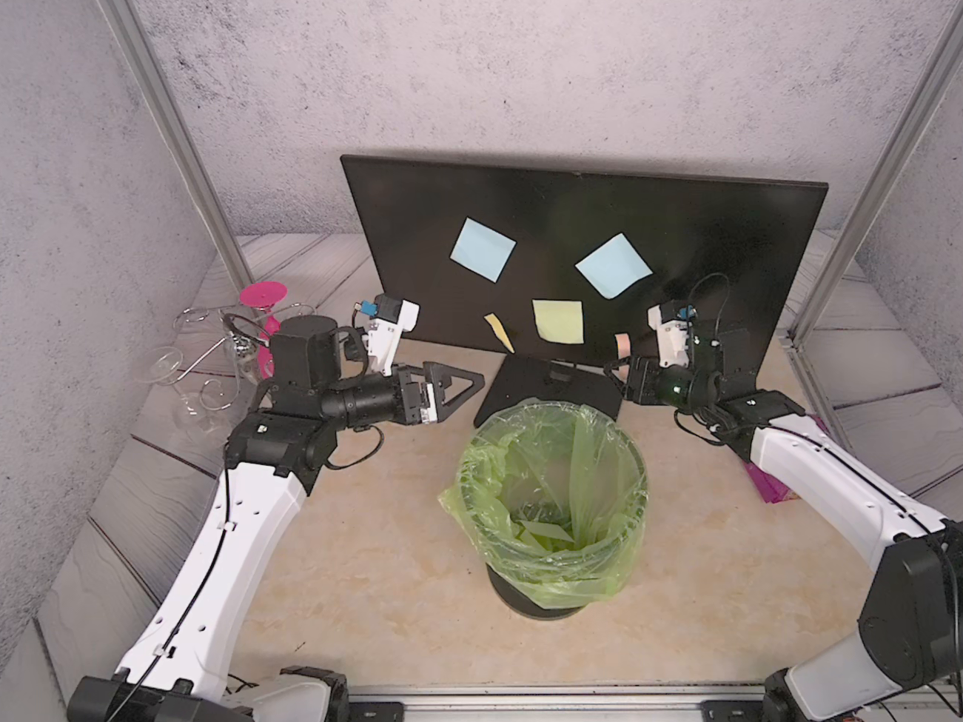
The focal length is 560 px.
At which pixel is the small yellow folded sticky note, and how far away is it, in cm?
(494, 323), 92.0 cm
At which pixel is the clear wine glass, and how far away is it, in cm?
(215, 394), 77.9 cm
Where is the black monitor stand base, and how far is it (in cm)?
(522, 378), 114.1 cm
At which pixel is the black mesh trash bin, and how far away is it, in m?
(537, 613), 0.850 m
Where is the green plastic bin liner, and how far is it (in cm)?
(553, 495), 87.5 cm
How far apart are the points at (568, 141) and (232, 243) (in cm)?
65.9
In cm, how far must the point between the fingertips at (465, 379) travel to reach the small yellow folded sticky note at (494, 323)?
25.0
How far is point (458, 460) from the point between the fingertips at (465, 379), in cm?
11.1
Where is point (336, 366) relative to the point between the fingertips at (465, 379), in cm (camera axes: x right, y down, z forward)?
-12.6, -1.5, -11.3
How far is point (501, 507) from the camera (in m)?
0.714
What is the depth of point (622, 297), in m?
0.790
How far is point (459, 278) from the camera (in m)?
0.834
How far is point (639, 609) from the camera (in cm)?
86.2
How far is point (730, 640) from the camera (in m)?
0.828
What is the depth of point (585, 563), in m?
0.621
